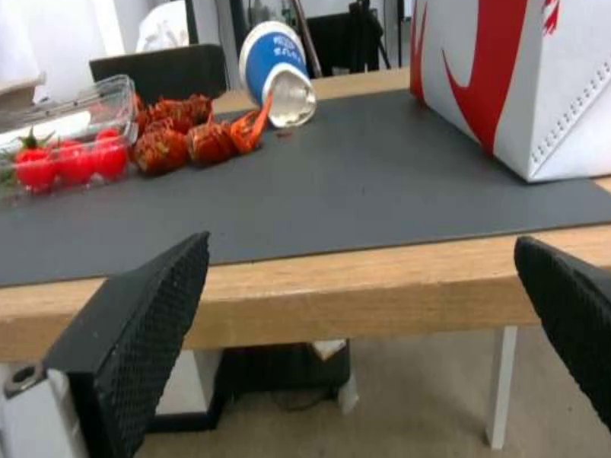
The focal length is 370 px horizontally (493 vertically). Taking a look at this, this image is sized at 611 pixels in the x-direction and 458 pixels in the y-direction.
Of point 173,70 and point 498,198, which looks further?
point 173,70

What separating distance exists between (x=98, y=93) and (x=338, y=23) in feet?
7.519

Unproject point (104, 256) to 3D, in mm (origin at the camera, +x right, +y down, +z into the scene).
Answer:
(-123, 13, 234)

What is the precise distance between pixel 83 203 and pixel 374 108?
0.324 metres

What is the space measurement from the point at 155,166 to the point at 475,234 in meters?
0.278

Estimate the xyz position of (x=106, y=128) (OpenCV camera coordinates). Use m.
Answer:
(-0.213, -0.081, 0.408)

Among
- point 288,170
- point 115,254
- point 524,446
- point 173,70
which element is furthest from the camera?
point 524,446

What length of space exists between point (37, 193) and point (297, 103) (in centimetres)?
26.5

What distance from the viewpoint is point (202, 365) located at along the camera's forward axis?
116.1 centimetres

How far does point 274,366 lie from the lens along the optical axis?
4.089 ft

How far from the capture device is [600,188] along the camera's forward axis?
0.199m

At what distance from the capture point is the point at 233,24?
4.396ft

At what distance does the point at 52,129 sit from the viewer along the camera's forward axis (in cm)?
44.9

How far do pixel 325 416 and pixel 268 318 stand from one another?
1047 millimetres

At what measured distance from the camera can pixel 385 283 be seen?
0.165 m

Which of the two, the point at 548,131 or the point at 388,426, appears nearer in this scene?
the point at 548,131

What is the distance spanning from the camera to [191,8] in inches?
36.11

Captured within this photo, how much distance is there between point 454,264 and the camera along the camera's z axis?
0.167m

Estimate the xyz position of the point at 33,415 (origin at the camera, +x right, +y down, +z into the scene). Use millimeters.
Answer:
(-45, 23, 64)

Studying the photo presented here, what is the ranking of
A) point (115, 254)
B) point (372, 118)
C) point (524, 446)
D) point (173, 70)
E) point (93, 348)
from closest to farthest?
point (93, 348) < point (115, 254) < point (372, 118) < point (173, 70) < point (524, 446)

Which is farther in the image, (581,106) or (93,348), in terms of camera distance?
(581,106)

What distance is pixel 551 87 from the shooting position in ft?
0.645

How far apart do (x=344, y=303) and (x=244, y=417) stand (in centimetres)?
111.6
